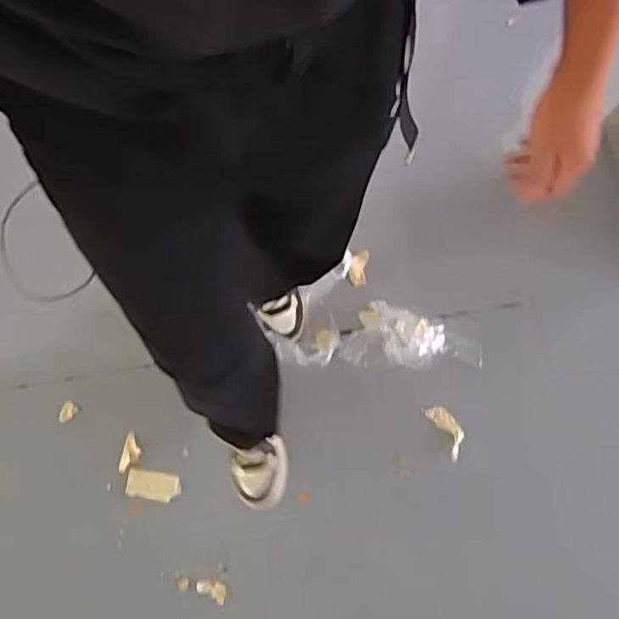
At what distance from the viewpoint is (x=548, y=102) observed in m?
0.539

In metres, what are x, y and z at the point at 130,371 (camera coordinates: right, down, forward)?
(-0.402, 0.140, 1.352)

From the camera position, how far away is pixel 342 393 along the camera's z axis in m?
1.428

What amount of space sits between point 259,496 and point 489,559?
49.6cm

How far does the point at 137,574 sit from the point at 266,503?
0.337 metres

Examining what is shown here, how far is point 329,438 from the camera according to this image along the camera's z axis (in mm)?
1399

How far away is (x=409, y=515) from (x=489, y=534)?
0.170m

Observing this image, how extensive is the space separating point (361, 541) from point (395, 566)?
0.088 m

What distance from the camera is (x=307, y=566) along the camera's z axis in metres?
1.317

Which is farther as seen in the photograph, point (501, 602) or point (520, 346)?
point (520, 346)

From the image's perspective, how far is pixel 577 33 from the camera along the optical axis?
1.681 feet

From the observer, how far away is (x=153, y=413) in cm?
133.8

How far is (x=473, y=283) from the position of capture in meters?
1.455

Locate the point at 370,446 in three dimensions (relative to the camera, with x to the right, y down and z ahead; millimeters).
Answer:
(139, 315, 1386)

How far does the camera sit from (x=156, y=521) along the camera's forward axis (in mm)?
1282

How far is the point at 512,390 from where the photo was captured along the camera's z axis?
4.398ft

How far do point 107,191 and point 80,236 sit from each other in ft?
0.221

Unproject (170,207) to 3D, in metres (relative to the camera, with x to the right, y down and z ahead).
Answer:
(-0.142, -0.104, 0.615)

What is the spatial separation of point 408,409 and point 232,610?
1.869 ft

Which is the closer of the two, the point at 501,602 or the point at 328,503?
the point at 501,602
